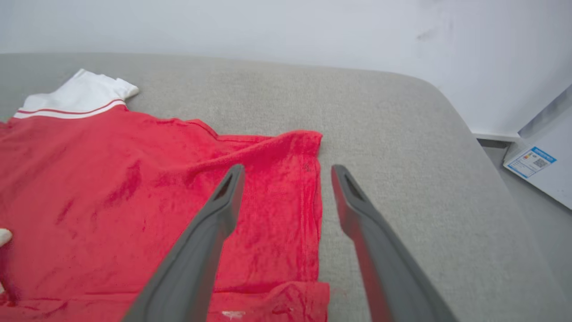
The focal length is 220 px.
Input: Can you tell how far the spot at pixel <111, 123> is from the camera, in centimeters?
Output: Estimated at 28.8 cm.
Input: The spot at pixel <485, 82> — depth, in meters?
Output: Maybe 0.602 m.
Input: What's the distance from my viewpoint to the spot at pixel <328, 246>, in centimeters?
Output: 21.5 cm from the camera.
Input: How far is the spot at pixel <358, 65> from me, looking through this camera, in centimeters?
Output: I'd say 59.6 cm.
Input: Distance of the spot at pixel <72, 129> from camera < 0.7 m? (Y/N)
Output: Y
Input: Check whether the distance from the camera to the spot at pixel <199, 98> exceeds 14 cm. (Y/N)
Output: Y
